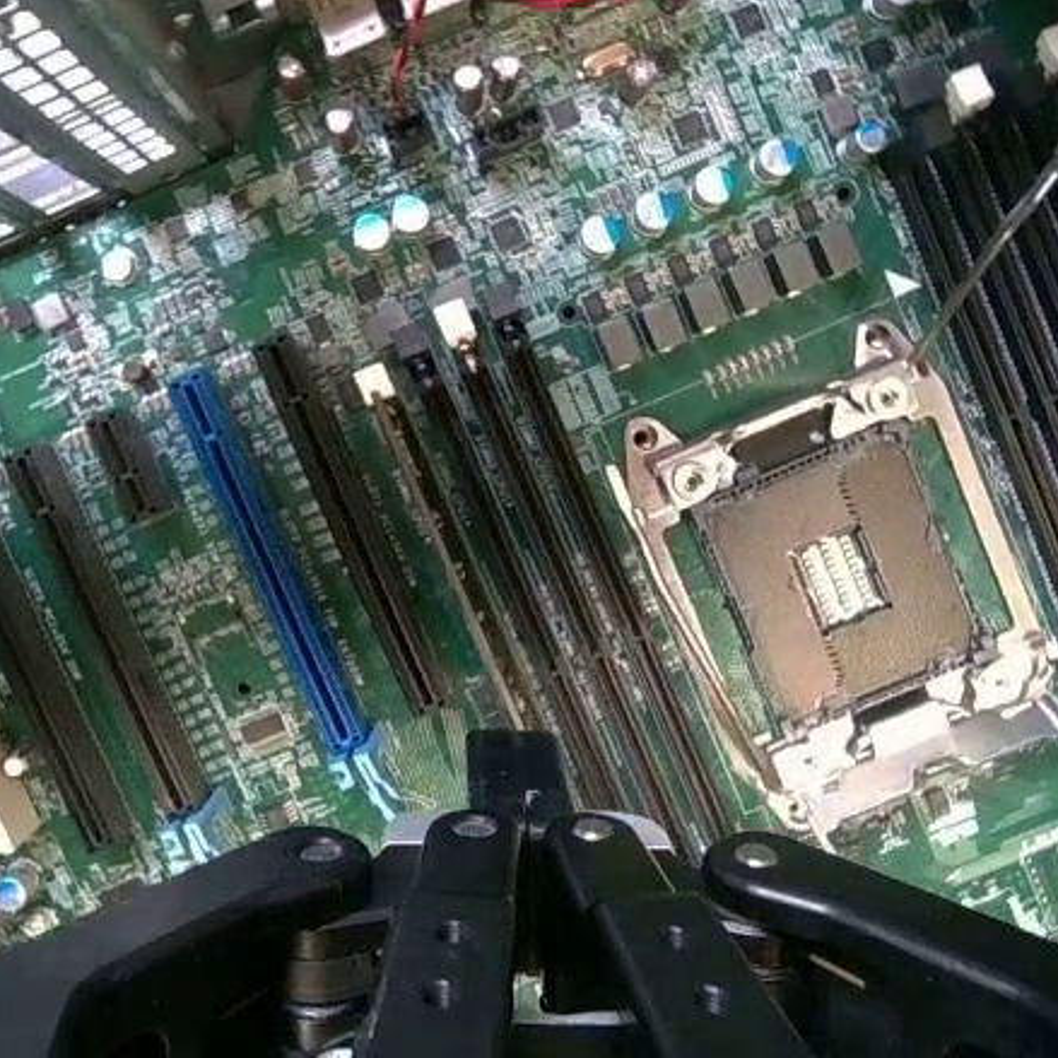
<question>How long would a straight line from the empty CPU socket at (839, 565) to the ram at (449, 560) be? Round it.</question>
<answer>3 inches</answer>
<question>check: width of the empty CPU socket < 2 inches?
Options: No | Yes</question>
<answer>No</answer>
